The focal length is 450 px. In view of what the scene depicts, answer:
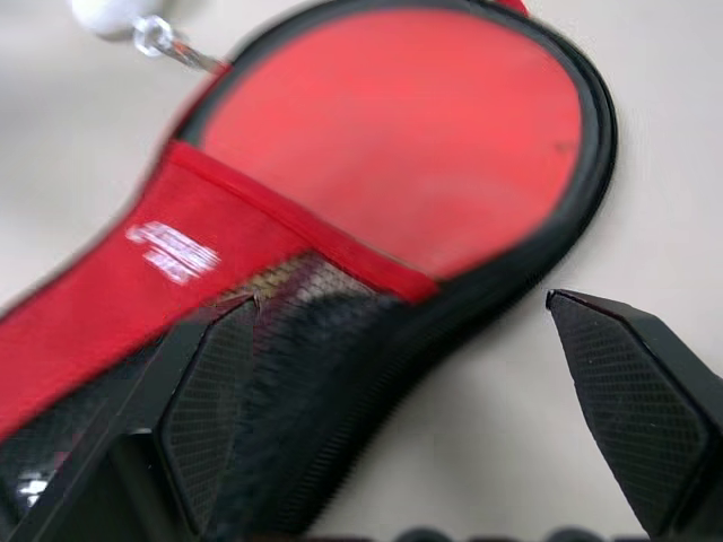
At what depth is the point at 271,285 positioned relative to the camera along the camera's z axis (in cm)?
15.4

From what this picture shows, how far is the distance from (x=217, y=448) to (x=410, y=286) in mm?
88

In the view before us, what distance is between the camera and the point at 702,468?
0.061m

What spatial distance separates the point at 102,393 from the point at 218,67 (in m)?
0.176

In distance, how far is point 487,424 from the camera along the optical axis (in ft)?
0.457

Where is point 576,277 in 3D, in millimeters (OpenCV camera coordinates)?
(79, 2, 160)

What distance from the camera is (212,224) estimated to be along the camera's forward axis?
0.165 m

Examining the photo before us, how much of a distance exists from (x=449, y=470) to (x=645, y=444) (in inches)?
2.93

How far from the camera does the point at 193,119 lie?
0.203 metres

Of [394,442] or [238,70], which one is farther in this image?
[238,70]

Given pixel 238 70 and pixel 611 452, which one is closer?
pixel 611 452

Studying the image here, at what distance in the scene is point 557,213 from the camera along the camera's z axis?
6.40 inches

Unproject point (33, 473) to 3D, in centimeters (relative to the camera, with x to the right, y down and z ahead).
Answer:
(-9.1, 5.7, 12.5)

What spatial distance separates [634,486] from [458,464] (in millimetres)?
68

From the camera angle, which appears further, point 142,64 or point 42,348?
point 142,64

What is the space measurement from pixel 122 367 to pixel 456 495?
10.8 cm

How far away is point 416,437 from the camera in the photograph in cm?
14.1

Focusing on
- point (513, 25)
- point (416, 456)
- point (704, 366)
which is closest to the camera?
point (704, 366)

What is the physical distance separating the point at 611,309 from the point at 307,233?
10.5cm

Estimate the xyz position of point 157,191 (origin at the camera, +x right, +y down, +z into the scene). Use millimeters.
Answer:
(-79, -32, 177)

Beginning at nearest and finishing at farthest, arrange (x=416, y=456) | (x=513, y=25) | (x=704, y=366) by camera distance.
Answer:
(x=704, y=366), (x=416, y=456), (x=513, y=25)

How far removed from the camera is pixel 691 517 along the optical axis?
6.2 cm

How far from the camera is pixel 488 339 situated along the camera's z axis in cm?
15.3
